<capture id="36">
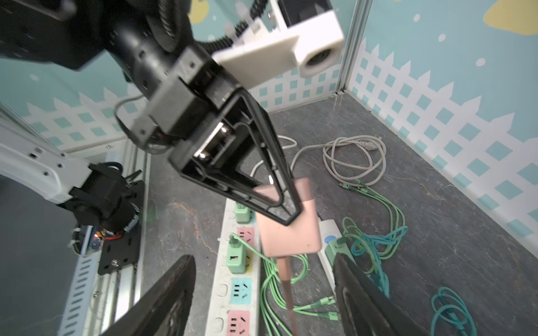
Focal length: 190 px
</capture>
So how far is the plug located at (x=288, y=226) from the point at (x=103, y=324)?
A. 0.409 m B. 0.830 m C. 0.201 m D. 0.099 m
A. 0.409 m

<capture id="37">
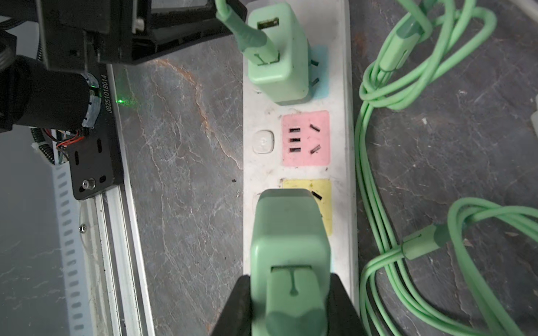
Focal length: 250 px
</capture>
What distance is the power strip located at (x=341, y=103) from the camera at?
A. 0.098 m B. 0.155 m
B. 0.155 m

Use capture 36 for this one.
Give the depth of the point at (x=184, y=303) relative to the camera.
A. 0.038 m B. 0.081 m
B. 0.081 m

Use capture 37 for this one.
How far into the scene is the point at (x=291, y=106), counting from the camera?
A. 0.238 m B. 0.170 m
B. 0.170 m

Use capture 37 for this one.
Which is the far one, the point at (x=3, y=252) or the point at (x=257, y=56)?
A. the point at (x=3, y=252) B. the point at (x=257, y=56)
A. the point at (x=3, y=252)

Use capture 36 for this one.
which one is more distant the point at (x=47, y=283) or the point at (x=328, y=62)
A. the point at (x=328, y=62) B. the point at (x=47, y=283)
B. the point at (x=47, y=283)

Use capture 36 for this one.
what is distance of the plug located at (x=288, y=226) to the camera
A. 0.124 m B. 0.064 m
A. 0.124 m

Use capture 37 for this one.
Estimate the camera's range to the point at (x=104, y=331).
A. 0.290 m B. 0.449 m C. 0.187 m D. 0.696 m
A. 0.290 m

